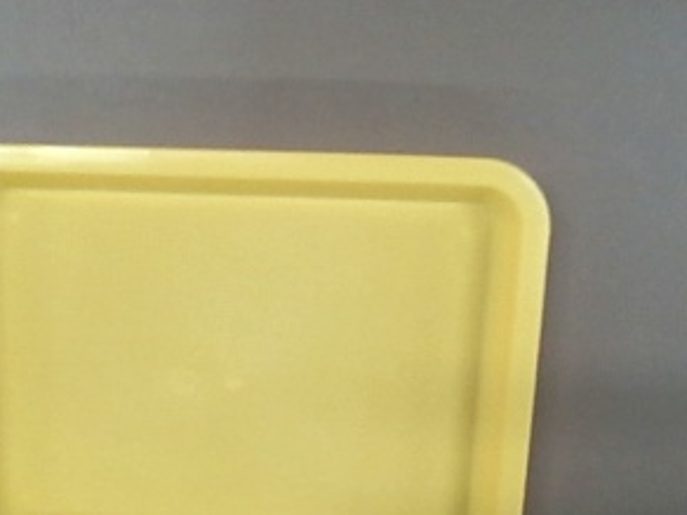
(1) In three-dimensional space, how far apart are the spot at (603,161) and the spot at (245,64)?
Solution: about 20.3 cm
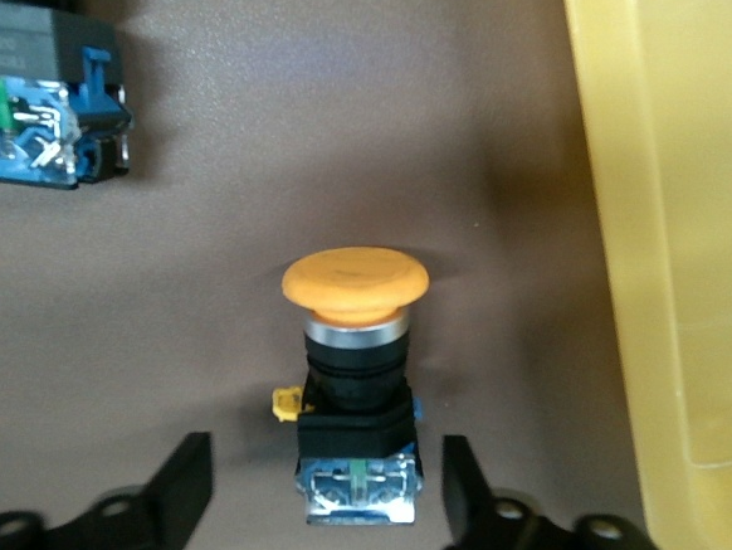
(2) In three-dimensional space, how far apart are the spot at (260,246) and the spot at (233,175)?
Solution: about 2.2 cm
